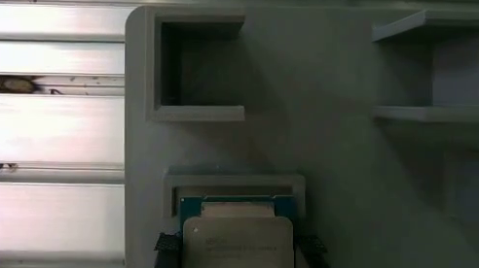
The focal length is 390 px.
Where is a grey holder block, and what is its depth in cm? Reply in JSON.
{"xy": [456, 65], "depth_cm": 15.2}
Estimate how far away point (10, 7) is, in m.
0.17
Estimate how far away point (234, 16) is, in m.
0.13
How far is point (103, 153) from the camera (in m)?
0.17
